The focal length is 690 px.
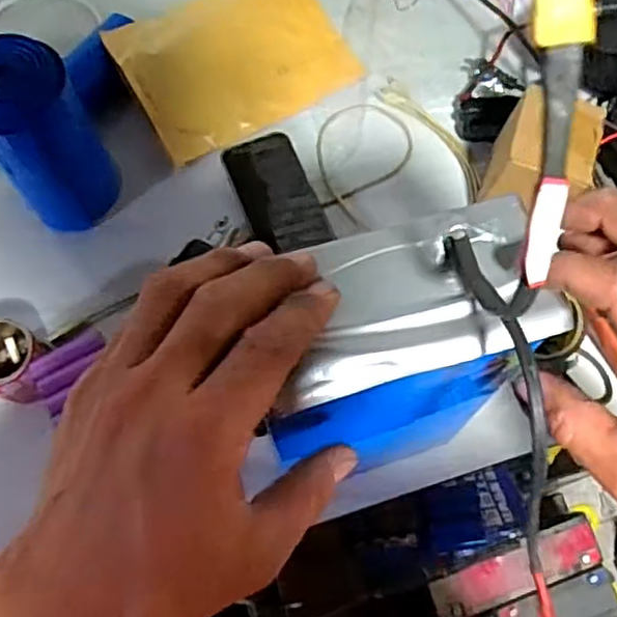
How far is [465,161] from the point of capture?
2.498ft

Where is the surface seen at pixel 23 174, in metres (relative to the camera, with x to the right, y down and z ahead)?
(-0.269, -0.127, 0.668)

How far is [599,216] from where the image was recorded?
0.30 meters

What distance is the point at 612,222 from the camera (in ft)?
0.97

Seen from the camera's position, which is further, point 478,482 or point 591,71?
point 478,482

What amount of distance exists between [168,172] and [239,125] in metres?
0.10

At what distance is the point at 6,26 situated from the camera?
2.719 ft

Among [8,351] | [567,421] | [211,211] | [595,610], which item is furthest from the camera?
[595,610]

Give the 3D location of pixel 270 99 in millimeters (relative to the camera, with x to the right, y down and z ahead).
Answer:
(-44, -244, 808)

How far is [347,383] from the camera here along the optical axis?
0.32m

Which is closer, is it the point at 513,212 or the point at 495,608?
the point at 513,212

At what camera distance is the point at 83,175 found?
0.66 m

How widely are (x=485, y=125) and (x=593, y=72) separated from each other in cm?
12.4

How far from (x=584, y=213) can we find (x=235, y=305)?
16.0cm

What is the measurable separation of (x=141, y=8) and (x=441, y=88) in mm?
364

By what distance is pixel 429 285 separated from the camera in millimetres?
331

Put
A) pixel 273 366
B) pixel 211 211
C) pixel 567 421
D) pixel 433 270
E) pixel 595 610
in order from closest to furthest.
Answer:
1. pixel 273 366
2. pixel 567 421
3. pixel 433 270
4. pixel 211 211
5. pixel 595 610

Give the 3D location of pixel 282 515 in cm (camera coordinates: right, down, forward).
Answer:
(-1.0, 8.3, 27.9)

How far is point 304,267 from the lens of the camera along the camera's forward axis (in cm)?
31.2

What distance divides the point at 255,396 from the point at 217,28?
0.66 meters

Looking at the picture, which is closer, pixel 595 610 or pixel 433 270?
pixel 433 270

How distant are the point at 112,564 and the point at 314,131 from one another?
24.36 inches

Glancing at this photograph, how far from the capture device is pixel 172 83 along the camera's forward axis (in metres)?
0.77
